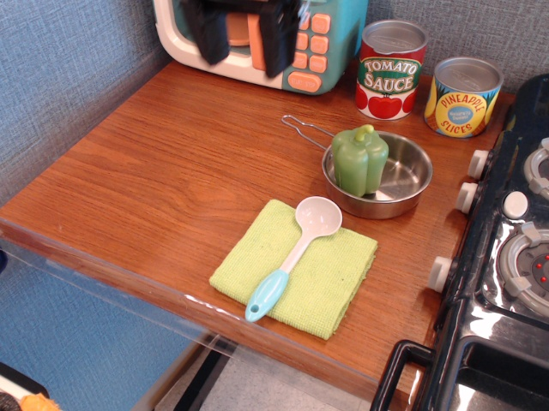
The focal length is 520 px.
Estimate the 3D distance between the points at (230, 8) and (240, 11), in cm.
0.8
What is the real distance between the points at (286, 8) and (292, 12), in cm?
0.4
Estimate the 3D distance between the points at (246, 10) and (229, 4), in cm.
1.4
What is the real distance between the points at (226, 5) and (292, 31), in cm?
4.7
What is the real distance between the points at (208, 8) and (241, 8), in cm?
3.0
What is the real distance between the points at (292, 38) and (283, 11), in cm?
3.1
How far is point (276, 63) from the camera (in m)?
0.339
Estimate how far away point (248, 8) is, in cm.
33.4
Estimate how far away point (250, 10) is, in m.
0.334
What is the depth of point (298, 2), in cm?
31.4
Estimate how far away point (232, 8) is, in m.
0.342
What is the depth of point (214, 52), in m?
0.375
